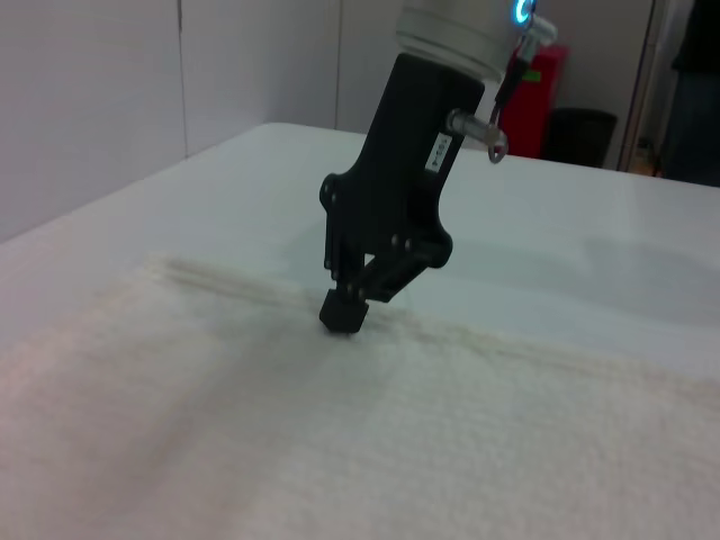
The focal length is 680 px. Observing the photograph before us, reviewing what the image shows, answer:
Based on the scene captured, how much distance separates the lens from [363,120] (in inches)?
41.17

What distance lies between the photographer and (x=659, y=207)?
614 mm

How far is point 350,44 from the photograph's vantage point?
993mm

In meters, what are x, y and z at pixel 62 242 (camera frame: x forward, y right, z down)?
(0.485, -0.204, -0.021)

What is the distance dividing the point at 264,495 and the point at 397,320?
0.511 feet

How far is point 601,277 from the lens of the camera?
0.477m

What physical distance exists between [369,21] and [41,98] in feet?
1.981

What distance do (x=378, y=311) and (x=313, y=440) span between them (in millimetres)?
123

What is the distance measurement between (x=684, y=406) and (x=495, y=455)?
110mm

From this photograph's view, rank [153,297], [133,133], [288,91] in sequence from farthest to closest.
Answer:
1. [288,91]
2. [133,133]
3. [153,297]

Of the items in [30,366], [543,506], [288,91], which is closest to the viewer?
[543,506]

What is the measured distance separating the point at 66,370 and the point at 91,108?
266mm

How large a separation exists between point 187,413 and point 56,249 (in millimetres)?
216

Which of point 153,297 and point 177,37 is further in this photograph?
point 177,37

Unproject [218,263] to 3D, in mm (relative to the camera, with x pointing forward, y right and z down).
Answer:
(454, -89, -6)

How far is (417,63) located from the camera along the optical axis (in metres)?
0.301

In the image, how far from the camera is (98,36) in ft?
1.718

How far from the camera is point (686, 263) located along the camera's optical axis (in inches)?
19.86

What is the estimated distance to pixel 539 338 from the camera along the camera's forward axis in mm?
393

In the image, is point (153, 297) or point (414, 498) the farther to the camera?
point (153, 297)

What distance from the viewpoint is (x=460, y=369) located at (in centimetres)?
36.1

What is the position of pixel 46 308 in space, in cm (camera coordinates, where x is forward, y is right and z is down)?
(40.0, -17.7, 2.1)

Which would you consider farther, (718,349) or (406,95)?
(718,349)
